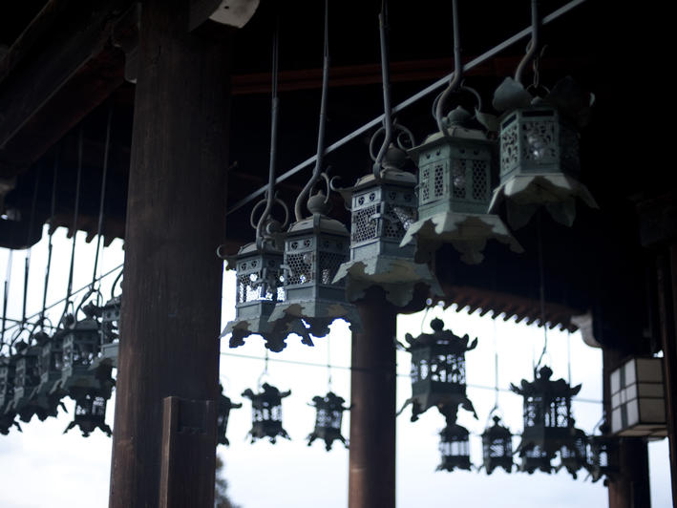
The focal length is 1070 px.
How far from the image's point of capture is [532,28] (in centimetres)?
313

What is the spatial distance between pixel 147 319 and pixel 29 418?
2943 millimetres

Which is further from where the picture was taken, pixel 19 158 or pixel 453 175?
pixel 19 158

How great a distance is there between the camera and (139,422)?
4.20m

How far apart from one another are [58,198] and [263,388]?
93.6 inches

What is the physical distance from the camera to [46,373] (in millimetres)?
6493

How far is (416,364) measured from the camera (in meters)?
7.36

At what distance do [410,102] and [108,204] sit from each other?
5485 mm

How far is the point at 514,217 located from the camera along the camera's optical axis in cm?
319

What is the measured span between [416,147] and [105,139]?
17.3 feet

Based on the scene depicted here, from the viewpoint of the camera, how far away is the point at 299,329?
4079mm

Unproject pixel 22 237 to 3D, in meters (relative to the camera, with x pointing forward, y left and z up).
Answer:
(8.65, 2.56, 0.14)

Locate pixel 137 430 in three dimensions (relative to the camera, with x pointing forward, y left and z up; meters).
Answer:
(4.20, 0.79, -0.69)

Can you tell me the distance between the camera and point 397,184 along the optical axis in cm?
367

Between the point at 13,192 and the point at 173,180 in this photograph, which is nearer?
the point at 173,180

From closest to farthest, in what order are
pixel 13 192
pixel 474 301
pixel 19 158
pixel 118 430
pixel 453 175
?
pixel 453 175, pixel 118 430, pixel 19 158, pixel 13 192, pixel 474 301

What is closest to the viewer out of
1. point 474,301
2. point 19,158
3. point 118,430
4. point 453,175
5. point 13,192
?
point 453,175

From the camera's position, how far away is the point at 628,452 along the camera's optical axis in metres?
10.9

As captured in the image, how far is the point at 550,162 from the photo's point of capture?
9.69 feet

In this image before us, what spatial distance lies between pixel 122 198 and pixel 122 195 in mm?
39

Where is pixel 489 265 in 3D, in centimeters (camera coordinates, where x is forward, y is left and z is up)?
(1112, -158, -12)

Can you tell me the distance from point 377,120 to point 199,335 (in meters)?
1.16
